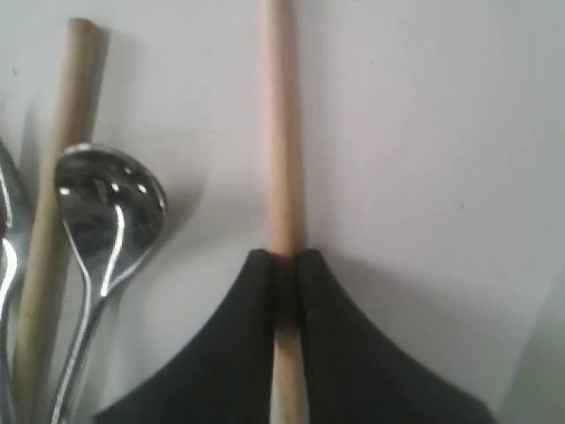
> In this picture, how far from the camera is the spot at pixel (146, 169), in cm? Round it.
The spot at pixel (146, 169) sits 11 cm from the camera.
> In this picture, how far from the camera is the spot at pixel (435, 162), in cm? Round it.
The spot at pixel (435, 162) sits 13 cm from the camera.
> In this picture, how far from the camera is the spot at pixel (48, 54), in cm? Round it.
The spot at pixel (48, 54) sits 12 cm from the camera.
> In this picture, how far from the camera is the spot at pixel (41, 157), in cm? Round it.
The spot at pixel (41, 157) sits 12 cm from the camera.
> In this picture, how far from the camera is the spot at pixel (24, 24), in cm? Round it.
The spot at pixel (24, 24) sits 12 cm from the camera.
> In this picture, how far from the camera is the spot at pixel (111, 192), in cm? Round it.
The spot at pixel (111, 192) sits 11 cm from the camera.
